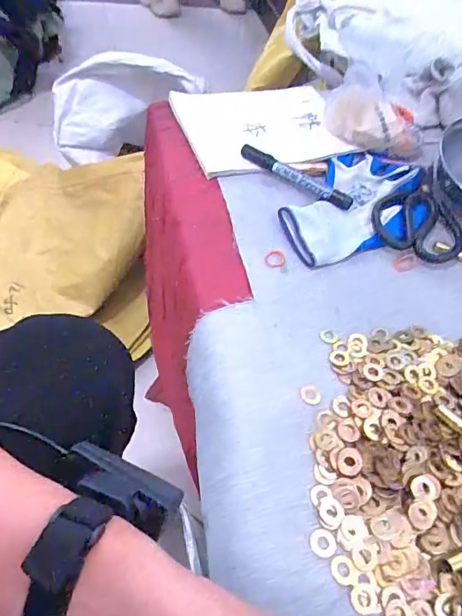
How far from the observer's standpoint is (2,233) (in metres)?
0.834

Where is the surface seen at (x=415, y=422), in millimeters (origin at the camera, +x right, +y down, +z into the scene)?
(138, 85, 348)

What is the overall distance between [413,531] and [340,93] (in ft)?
1.492

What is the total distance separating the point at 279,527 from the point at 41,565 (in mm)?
153

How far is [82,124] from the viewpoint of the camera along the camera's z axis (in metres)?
0.761

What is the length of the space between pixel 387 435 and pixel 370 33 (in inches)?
22.34

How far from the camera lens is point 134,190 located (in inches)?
29.95

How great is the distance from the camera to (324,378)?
1.213 ft

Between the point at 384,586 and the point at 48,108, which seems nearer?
the point at 384,586

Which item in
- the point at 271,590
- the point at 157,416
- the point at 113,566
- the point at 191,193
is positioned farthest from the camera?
the point at 157,416

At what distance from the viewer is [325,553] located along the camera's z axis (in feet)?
0.982

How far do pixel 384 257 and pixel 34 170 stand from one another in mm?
734

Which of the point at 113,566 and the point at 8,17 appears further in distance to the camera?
the point at 8,17

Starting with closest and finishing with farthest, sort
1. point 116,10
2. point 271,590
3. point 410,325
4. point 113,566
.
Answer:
1. point 113,566
2. point 271,590
3. point 410,325
4. point 116,10

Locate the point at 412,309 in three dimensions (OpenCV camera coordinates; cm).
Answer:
(16.6, 0.1, 42.8)

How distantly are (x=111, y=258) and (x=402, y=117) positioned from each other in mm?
478

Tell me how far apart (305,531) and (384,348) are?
162mm

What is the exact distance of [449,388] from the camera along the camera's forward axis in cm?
37.6

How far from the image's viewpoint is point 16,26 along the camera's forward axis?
3.331ft

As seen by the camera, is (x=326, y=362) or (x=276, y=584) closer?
(x=276, y=584)

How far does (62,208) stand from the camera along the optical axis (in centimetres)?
81.8

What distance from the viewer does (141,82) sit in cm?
75.9

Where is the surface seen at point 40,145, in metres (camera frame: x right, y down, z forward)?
(-0.434, -0.370, 1.061)
